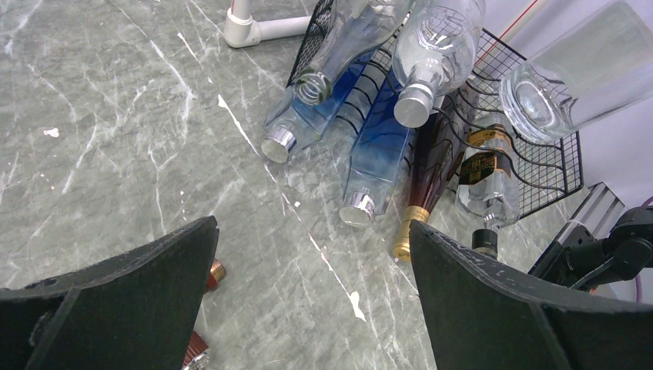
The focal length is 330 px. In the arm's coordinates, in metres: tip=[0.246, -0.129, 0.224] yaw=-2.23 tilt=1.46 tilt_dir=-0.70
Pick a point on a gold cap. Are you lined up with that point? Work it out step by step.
Gold cap: at (400, 253)
Going straight down, the gripper lands at: (238, 314)
Error right in the picture ≈ 0.170 m
Error up in the picture ≈ 0.076 m
Picture right, in the arm's axes = (cos(yaw), sin(yaw)) = (cos(-2.23), sin(-2.23)) = (-0.612, -0.790)
Picture up, in the arm's axes = (-sin(yaw), cos(yaw)) = (0.790, -0.612)
Move = error right · picture right + error up · picture up = 0.170 · (-0.612, -0.790) + 0.076 · (0.790, -0.612) = (-0.044, -0.181) m
Target = tip + move = (0.246, -0.129) + (-0.044, -0.181) = (0.202, -0.310) m
Length of the move = √((-0.044)² + (-0.181)²) = 0.186 m
Lined up (within 0.02 m)? 0.186 ≥ 0.02, so no
